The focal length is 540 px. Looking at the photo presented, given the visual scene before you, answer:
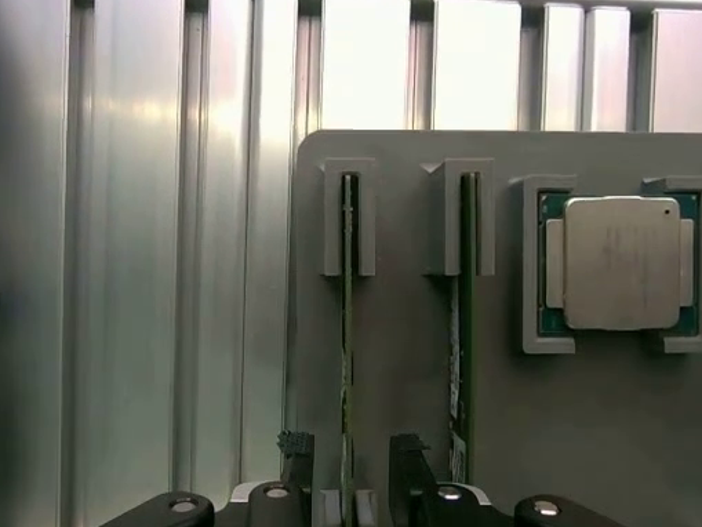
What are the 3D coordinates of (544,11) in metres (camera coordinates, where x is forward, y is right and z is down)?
(0.200, 0.070, -0.091)

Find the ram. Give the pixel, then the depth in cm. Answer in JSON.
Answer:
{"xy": [348, 327], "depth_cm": 16.7}

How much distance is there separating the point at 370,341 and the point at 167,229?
0.08m

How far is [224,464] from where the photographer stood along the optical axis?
0.19 meters

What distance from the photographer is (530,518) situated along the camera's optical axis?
3.77 inches

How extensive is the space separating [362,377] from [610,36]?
0.496ft

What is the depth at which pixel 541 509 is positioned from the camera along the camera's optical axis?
98 millimetres

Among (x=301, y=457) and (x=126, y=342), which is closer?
(x=301, y=457)

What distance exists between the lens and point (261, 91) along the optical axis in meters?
0.19

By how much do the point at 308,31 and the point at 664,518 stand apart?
8.45 inches

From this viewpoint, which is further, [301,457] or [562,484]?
[562,484]

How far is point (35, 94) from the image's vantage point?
186 mm

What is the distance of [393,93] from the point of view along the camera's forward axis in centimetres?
19.4

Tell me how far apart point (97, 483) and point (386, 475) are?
103 mm

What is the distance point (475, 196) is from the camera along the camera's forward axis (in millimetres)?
161

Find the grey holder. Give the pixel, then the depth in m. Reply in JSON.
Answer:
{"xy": [407, 358], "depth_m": 0.186}

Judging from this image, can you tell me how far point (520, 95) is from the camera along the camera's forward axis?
0.20 metres

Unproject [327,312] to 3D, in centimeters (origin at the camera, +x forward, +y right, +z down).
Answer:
(18.6, -0.8, 1.7)
